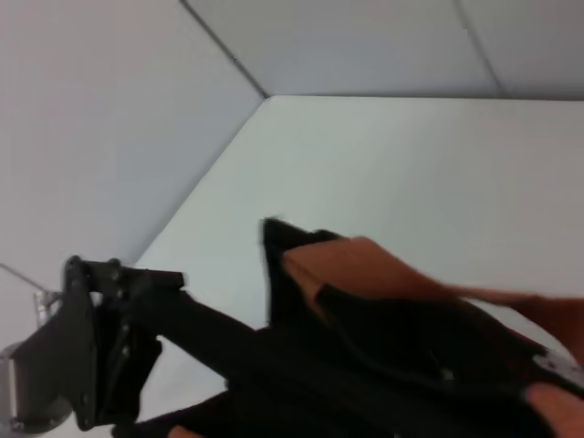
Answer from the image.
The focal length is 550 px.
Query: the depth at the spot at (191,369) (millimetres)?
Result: 585 mm
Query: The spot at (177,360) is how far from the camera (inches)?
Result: 23.9 in
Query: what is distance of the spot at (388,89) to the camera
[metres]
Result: 0.638 m
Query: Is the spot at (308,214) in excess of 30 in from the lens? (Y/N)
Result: N
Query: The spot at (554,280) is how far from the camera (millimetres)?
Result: 393 mm
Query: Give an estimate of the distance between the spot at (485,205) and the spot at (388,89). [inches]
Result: 8.9 in
